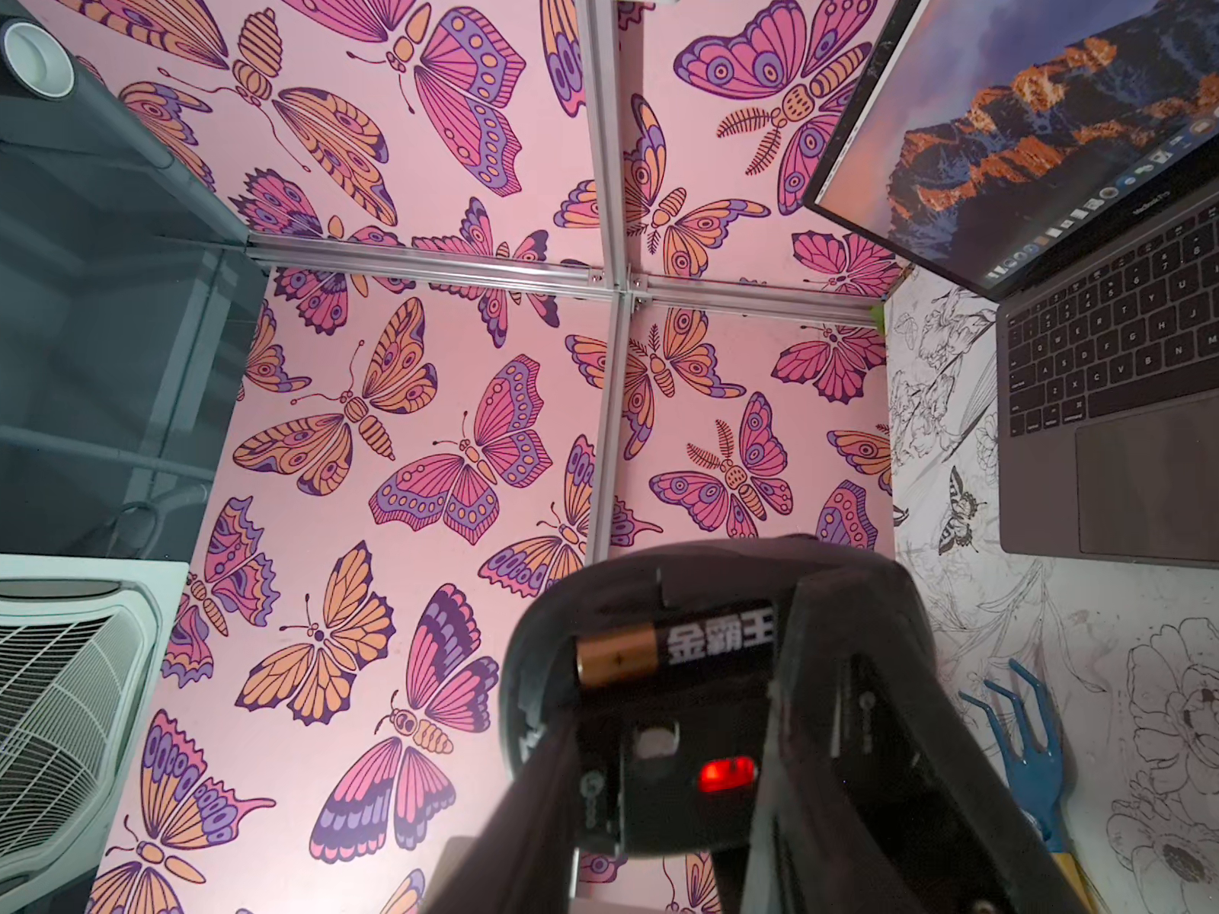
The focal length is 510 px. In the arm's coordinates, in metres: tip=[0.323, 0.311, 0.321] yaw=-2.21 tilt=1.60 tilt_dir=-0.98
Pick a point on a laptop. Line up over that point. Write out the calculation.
Laptop: pixel (1163, 179)
Where the gripper would land: (673, 741)
Offset right in the image ~ 0.202 m
Offset up in the image ~ 0.244 m
Image right, in the arm's axes = (cos(yaw), sin(yaw)) = (cos(-2.21), sin(-2.21)) = (-0.597, -0.803)
Image up, in the arm's axes = (-sin(yaw), cos(yaw)) = (0.803, -0.597)
Move = offset right * image right + offset up * image up = 0.202 * (-0.597, -0.803) + 0.244 * (0.803, -0.597) = (0.075, -0.308) m
Goal = tip + move = (0.323, 0.311) + (0.075, -0.308) = (0.398, 0.003) m
Length of the move = sqrt(0.075**2 + (-0.308)**2) = 0.317 m
Lined up before moving (within 0.02 m)? 0.317 >= 0.02, so no
